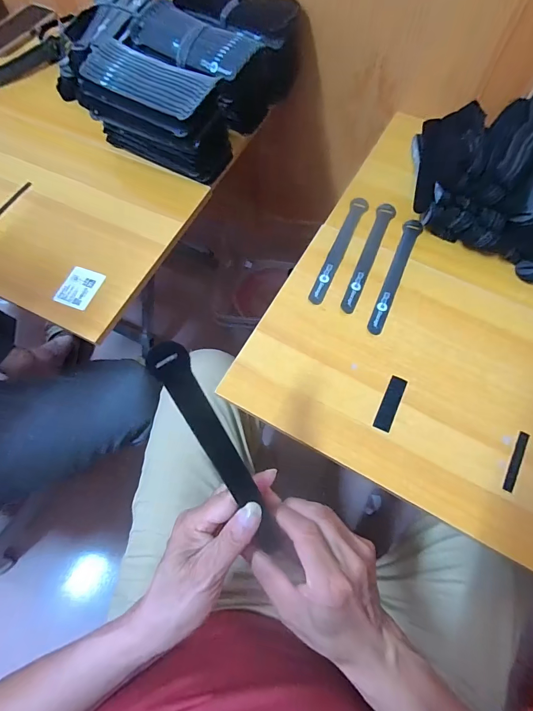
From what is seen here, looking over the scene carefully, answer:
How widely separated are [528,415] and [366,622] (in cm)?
29.3

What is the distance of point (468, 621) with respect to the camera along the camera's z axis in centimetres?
38.8

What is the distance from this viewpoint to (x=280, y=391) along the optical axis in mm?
417

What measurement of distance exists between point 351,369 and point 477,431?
0.508 ft

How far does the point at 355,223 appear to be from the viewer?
528 millimetres

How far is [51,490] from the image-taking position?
2.720 feet

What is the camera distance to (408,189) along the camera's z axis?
543 millimetres

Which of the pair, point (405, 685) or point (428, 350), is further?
point (428, 350)

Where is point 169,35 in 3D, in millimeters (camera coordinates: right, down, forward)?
(-148, -487, 536)

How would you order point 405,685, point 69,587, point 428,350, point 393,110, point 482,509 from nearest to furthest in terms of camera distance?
1. point 405,685
2. point 482,509
3. point 428,350
4. point 393,110
5. point 69,587

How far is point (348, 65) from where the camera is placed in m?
0.605

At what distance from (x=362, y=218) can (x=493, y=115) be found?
254 mm

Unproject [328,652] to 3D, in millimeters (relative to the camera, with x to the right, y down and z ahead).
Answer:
(48, 228, 270)

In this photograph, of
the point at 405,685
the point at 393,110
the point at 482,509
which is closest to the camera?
the point at 405,685

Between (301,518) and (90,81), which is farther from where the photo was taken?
(90,81)

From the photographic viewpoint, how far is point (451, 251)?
0.509 m

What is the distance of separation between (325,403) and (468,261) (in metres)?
0.302

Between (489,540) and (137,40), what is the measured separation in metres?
0.823

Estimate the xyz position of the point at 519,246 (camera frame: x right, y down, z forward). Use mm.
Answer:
(335, -144, 467)

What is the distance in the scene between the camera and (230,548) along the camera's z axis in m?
0.277

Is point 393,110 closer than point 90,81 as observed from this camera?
No

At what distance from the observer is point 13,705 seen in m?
0.270

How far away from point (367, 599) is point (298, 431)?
16.8 centimetres
